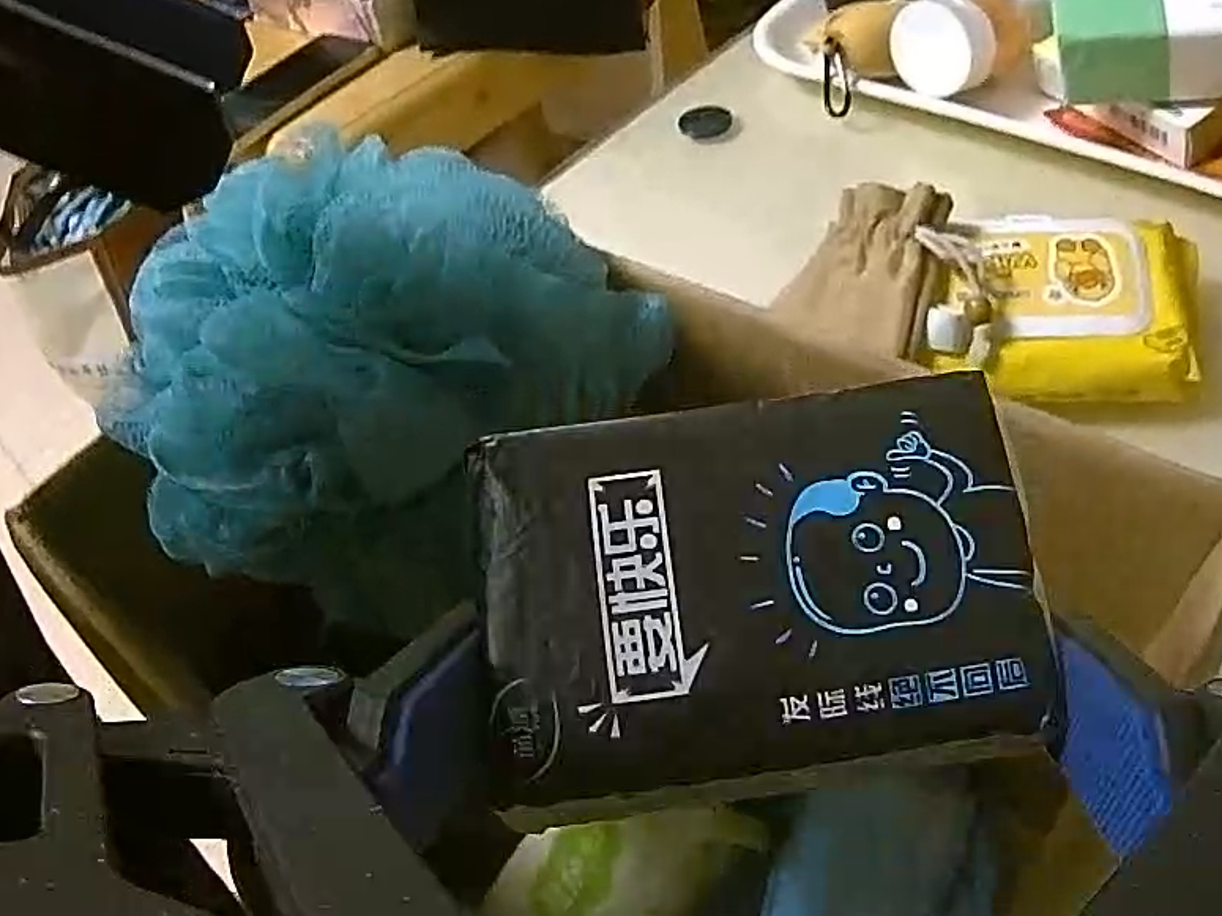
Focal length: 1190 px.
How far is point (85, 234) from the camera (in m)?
1.031
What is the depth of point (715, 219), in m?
0.606
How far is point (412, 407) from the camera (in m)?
0.237
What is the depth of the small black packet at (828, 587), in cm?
13.2
